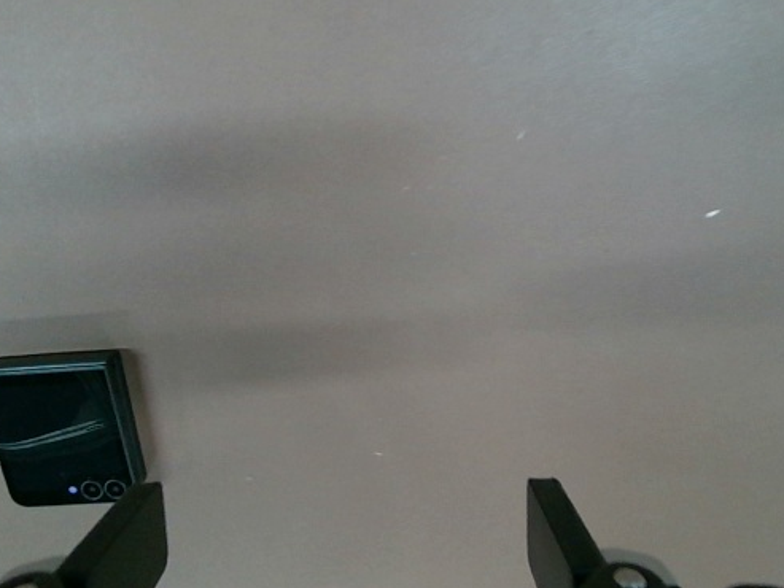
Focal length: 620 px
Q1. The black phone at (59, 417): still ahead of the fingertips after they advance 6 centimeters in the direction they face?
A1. yep

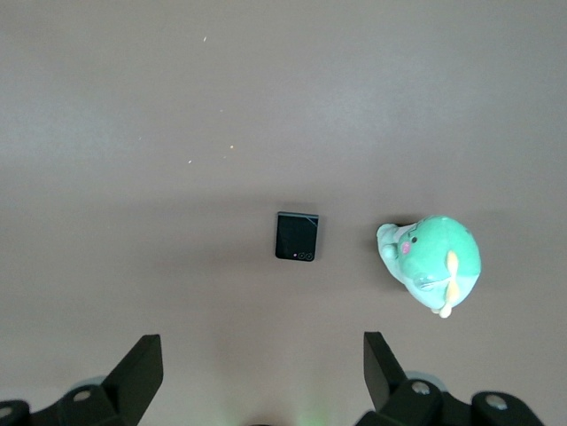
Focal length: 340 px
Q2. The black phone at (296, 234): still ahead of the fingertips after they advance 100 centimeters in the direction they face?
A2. nope

